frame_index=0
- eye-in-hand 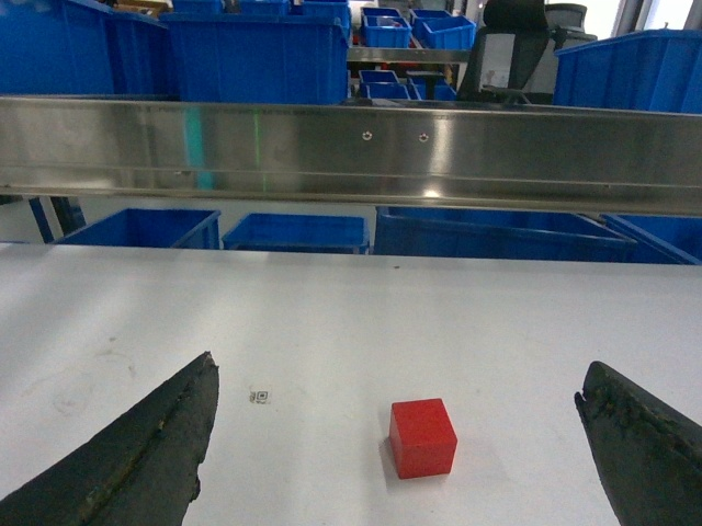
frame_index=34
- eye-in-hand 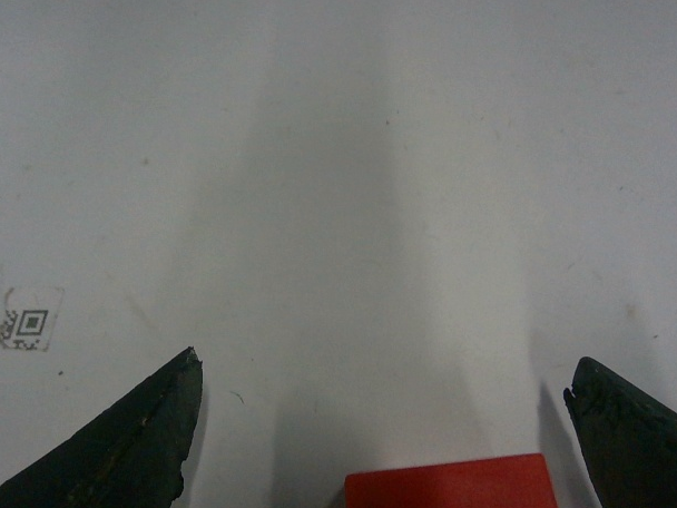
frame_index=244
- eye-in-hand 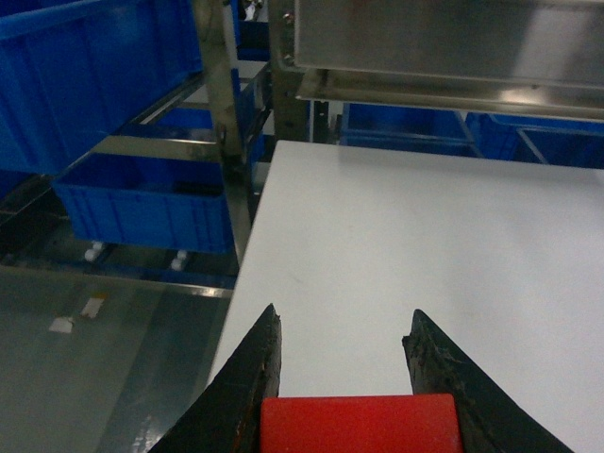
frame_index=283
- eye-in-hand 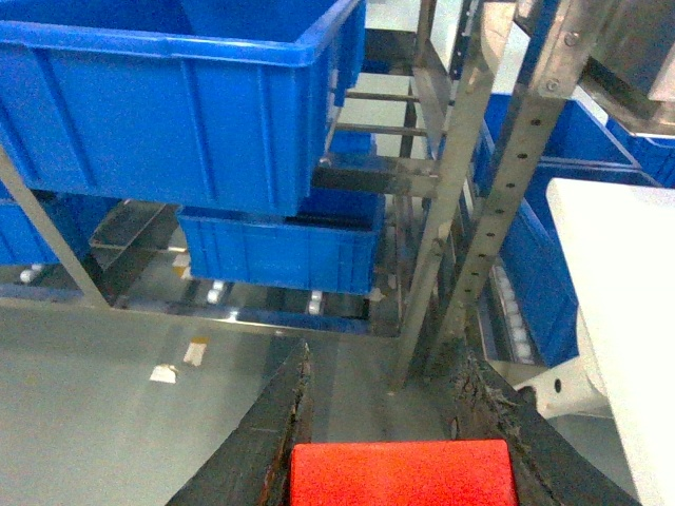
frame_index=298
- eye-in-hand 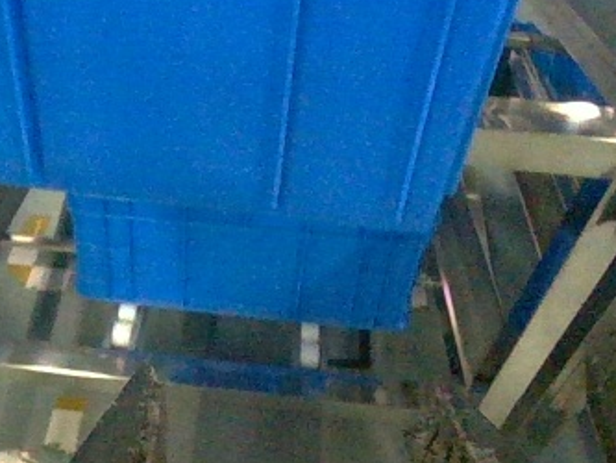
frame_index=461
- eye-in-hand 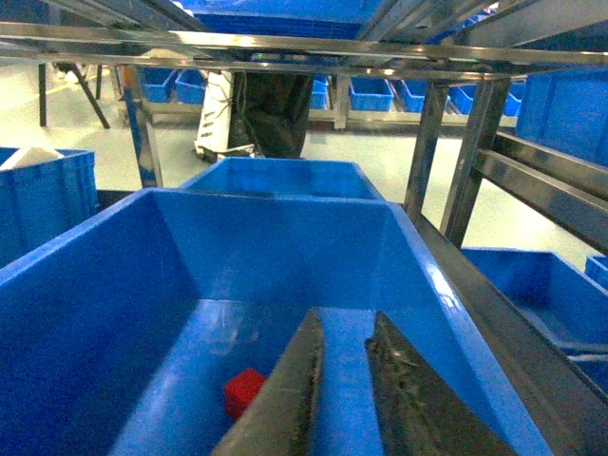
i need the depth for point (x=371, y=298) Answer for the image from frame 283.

Along the camera's viewing axis, point (x=371, y=298) is 125.7 centimeters out.

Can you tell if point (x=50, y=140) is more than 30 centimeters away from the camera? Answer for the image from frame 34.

no

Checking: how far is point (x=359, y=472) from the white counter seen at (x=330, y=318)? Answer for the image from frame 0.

The direct distance between point (x=359, y=472) and the white counter seen at (x=330, y=318) works out to 17.2 centimeters.

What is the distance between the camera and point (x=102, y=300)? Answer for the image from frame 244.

The depth of point (x=102, y=300) is 117.8 centimeters.

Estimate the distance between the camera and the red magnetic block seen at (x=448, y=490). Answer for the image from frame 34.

The red magnetic block seen at (x=448, y=490) appears at a camera distance of 8.0 centimeters.

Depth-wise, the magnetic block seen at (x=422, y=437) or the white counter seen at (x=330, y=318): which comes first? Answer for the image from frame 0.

Of the white counter seen at (x=330, y=318) and the magnetic block seen at (x=422, y=437), the one nearer the lens is the magnetic block.

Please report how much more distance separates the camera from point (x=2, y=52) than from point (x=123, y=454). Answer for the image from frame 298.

Depth-wise, point (x=2, y=52) exceeds point (x=123, y=454) by 27.3 centimeters.

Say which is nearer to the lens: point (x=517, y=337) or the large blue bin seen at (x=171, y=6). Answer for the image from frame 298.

From the camera's viewpoint, the closer of point (x=517, y=337) and the large blue bin seen at (x=171, y=6) is the large blue bin seen at (x=171, y=6).

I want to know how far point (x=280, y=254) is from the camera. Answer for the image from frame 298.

The range from the camera to point (x=280, y=254) is 85.7 centimeters.

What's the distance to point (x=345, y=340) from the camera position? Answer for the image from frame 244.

Looking through the camera, point (x=345, y=340) is about 29.7 centimeters away.

